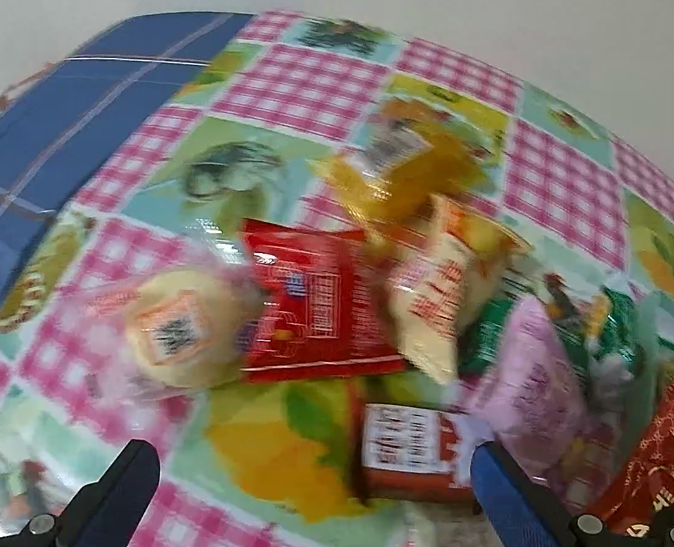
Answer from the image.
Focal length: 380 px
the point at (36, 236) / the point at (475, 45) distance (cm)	44.9
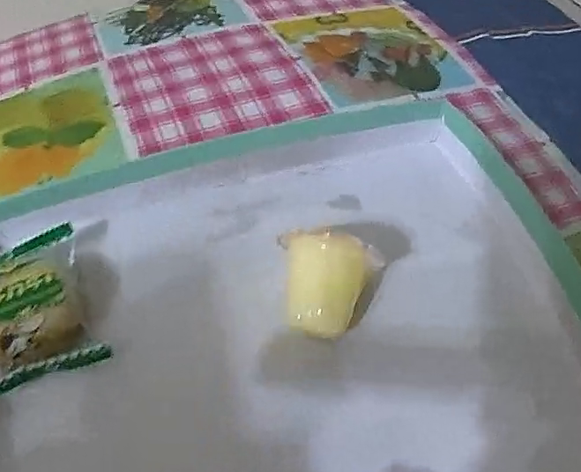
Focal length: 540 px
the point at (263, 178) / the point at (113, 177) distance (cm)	8.0
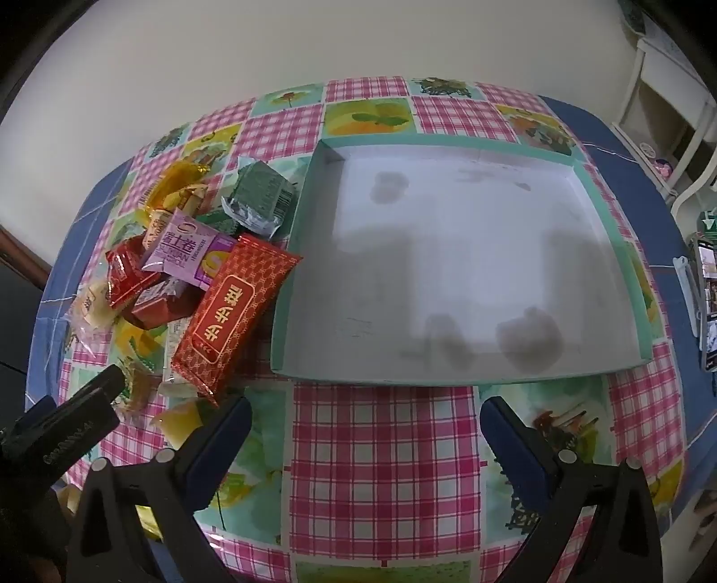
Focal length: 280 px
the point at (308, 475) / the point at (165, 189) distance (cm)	33.4
